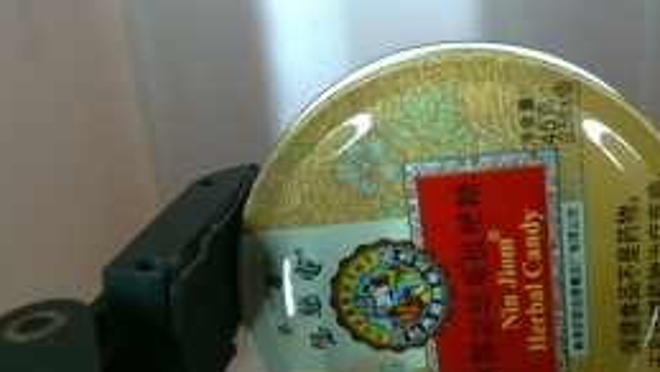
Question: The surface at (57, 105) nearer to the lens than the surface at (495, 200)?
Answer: no

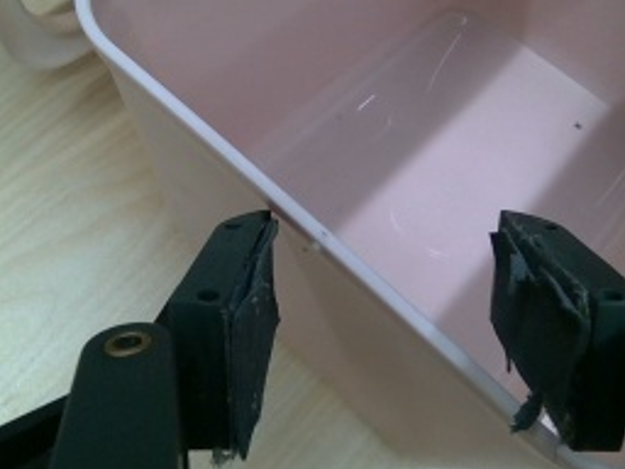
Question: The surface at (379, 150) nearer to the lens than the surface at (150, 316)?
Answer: no

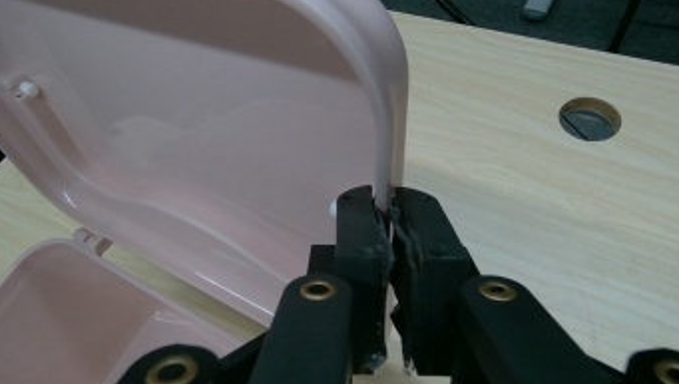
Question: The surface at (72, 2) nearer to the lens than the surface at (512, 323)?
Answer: no

